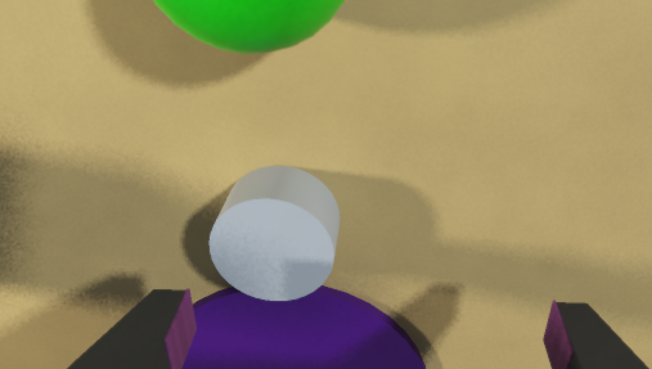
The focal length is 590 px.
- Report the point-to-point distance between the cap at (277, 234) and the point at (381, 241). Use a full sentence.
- The direct distance between the cap at (277, 234) and the point at (381, 241) works out to 3.5 cm.
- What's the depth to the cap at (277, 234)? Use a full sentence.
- The cap at (277, 234) has a depth from the camera of 15.4 cm.
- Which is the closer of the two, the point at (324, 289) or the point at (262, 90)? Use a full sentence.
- Looking at the point at (324, 289) and the point at (262, 90), the camera sits closer to the point at (262, 90).
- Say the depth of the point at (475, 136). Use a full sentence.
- Looking through the camera, the point at (475, 136) is about 15.5 cm away.
